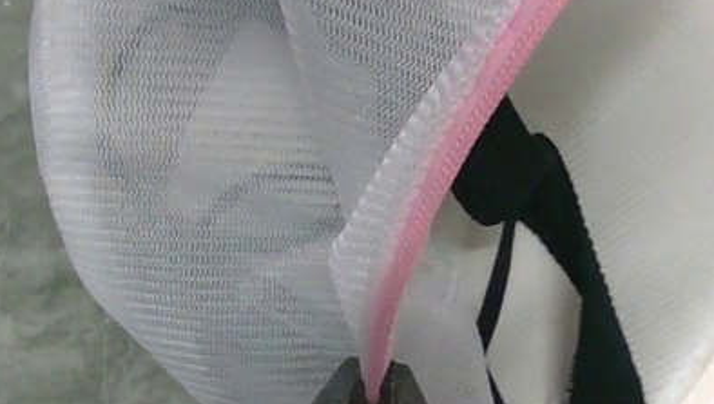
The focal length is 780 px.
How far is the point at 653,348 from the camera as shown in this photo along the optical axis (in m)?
0.17

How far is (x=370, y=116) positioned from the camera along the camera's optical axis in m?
0.14

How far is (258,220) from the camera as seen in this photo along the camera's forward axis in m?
0.16

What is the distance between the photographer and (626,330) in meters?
0.17

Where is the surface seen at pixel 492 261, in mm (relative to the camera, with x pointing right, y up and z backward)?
(30, -13, -169)

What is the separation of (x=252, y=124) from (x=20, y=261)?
3.21 inches

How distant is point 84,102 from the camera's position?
160 millimetres

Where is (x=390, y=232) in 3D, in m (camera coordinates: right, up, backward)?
(0.006, -0.005, -0.128)

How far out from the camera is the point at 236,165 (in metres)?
0.16

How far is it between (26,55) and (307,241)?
0.09 metres

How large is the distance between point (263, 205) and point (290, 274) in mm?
15

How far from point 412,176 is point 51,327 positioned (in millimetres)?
119

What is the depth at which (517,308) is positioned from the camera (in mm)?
172

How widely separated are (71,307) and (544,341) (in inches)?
4.69

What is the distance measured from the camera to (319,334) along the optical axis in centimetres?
15.1

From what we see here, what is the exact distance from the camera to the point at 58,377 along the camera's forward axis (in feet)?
0.67

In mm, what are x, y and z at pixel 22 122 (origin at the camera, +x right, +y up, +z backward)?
(-80, 18, -196)

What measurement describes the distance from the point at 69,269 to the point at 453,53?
121 millimetres
